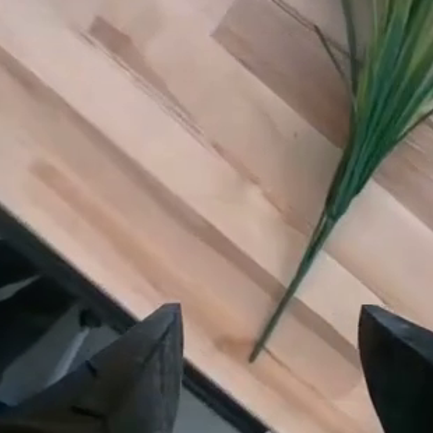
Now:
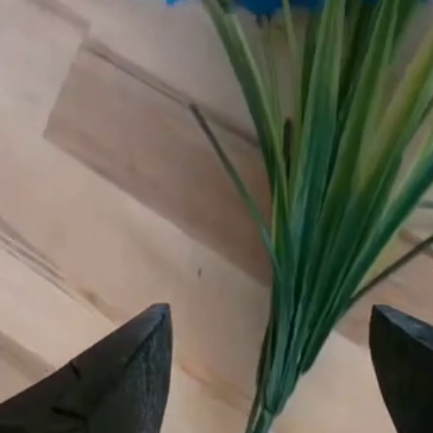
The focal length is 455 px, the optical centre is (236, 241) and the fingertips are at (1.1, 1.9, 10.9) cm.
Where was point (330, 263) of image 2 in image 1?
[386, 118]
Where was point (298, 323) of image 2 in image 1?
[359, 160]
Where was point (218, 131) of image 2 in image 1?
[331, 46]
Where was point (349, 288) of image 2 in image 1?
[391, 144]
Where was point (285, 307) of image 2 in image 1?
[356, 148]
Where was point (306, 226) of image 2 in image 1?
[379, 91]
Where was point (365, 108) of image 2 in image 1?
[418, 31]
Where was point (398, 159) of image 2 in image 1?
out of view
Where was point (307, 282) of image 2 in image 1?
[371, 129]
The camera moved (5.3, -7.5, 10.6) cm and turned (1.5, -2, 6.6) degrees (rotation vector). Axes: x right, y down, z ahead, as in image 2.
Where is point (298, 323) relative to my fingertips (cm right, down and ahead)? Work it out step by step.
Match in image 1: (359, 160)
Lens distortion: small
Corrected for the turn = (359, 160) rotated by (-1.5, 2, -6.6) degrees = (366, 157)
Parallax in y = 157 - 323 = -166 px
Pixels from centre = 157 - 241 = -84 px
Depth = (focal length · move down - pixels from centre · move ahead) / parallax = (455 · (-7.5) - (-84) · 10.6) / (-166) = (-3412.5 - (-890.4)) / (-166) = -2522.1 / (-166) = 15.2 cm
Right of the camera = (x - centre x) · depth / focal length = (298 - 236) · 15.2 / 455 = 2.1 cm
Down from the camera = (y - centre y) · depth / focal length = (323 - 241) · 15.2 / 455 = 2.7 cm
From the fingertips = (right, down, depth) - fingertips = (2.1, 2.7, 15.2) - (1.1, 1.9, 10.9) = (1.0, 0.8, 4.3) cm
Between the fingers? no
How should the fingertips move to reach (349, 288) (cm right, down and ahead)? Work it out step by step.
Match in image 1: (391, 144)
Lens distortion: small
Corrected for the turn = (391, 144) rotated by (-1.5, 2, -6.6) degrees = (396, 137)
Parallax in y = 137 - 288 = -151 px
Pixels from centre = 137 - 241 = -104 px
Depth = (focal length · move down - pixels from centre · move ahead) / parallax = (455 · (-7.5) - (-104) · 10.6) / (-151) = (-3412.5 - (-1102.4)) / (-151) = -2310.1 / (-151) = 15.3 cm
Right of the camera = (x - centre x) · depth / focal length = (349 - 236) · 15.3 / 455 = 3.8 cm
Down from the camera = (y - centre y) · depth / focal length = (288 - 241) · 15.3 / 455 = 1.6 cm
From the fingertips = (right, down, depth) - fingertips = (3.8, 1.6, 15.3) - (1.1, 1.9, 10.9) = (2.7, -0.3, 4.4) cm
Between the fingers? no
